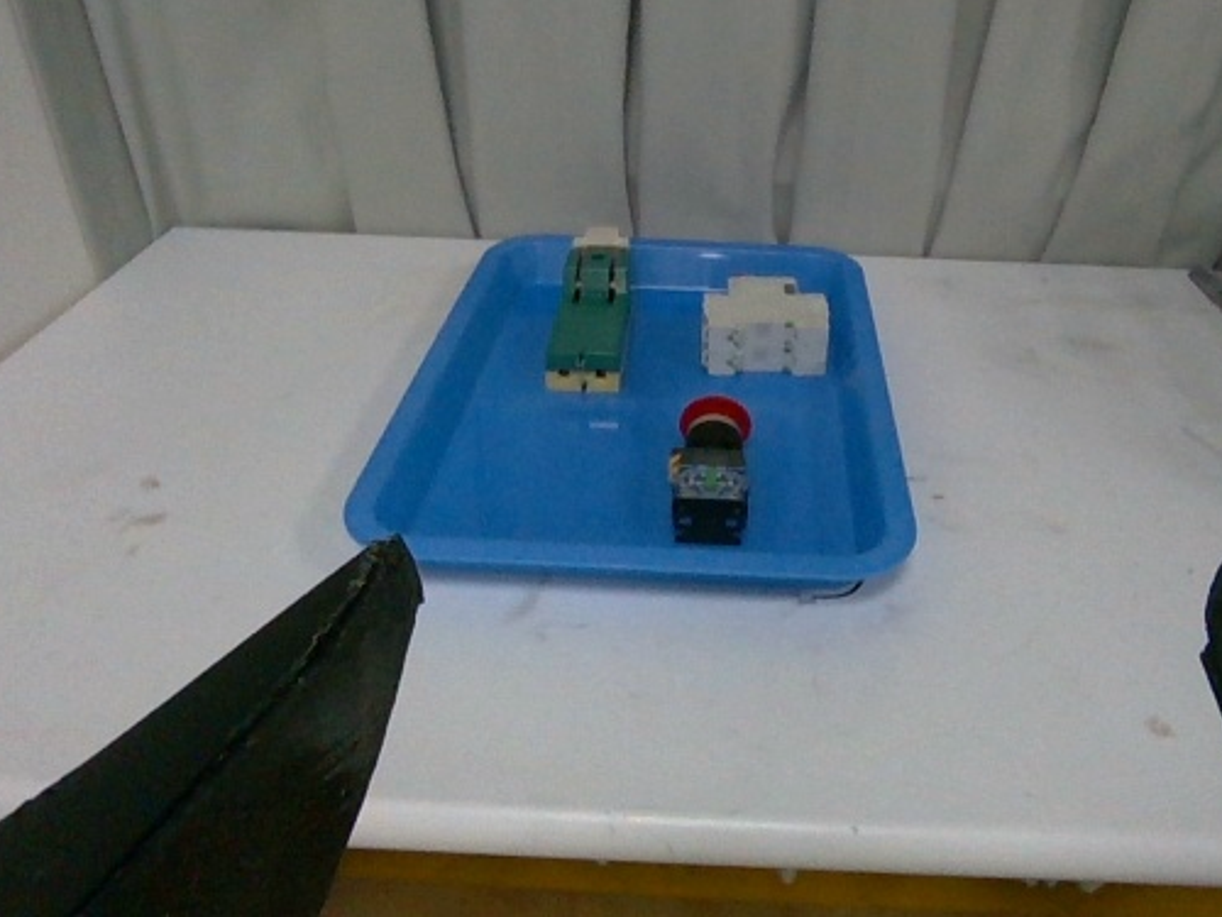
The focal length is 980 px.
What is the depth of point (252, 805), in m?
0.072
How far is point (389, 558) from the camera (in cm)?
9.3
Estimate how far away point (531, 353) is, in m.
0.622
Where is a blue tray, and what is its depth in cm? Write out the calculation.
Pixel: (494, 470)
Opposite edges: (405, 396), (893, 422)
Span in the image = sqrt((893 - 405)^2 + (422 - 396)^2) = 489 px
Actual span: about 26.0 cm
Depth = focal length * actual span / span in the image = 980 * 26.0 / 489 = 52.1 cm
